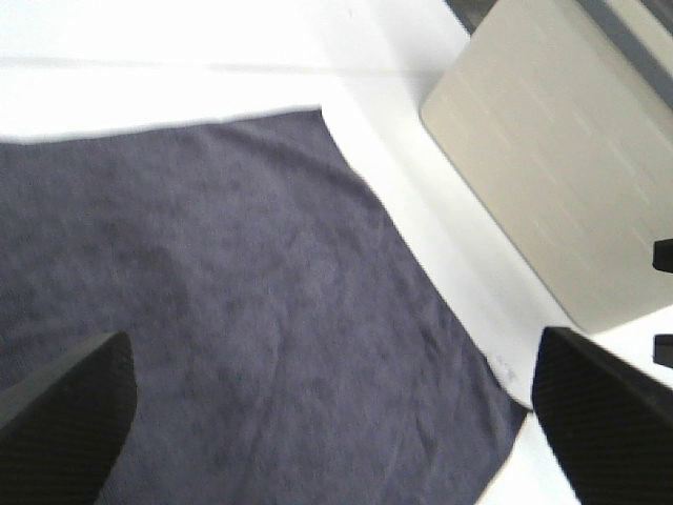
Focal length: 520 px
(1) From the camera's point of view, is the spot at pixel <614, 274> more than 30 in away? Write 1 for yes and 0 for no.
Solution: 0
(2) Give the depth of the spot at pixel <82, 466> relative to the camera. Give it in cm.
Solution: 9.7 cm
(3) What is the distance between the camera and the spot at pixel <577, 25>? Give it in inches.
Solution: 18.2 in
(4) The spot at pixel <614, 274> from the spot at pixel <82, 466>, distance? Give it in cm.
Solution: 51.4 cm
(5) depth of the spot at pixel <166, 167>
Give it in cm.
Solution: 37.8 cm
